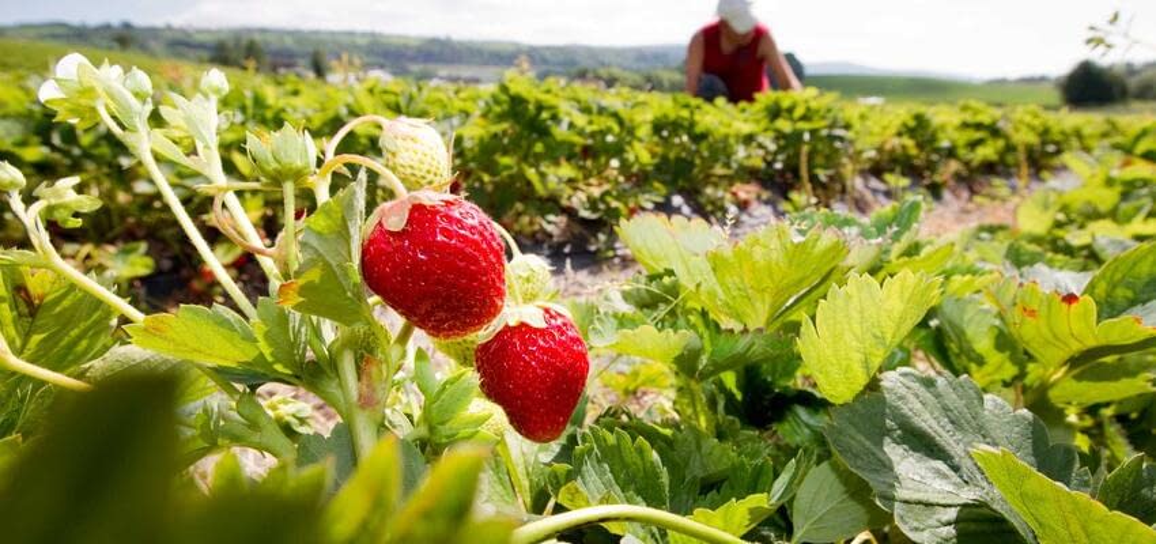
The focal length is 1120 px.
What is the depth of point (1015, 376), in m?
0.414
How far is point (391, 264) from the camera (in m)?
0.259
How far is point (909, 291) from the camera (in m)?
0.309
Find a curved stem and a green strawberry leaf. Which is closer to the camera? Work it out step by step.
Curved stem: pixel (193, 230), depth ≈ 29.5 cm
Green strawberry leaf: pixel (331, 261), depth ≈ 24.4 cm
Depths: 24.4 < 29.5
Answer: green strawberry leaf
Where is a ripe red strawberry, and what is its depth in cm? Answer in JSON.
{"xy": [437, 263], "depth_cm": 26.1}
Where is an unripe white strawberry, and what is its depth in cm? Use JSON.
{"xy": [416, 154], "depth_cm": 30.1}
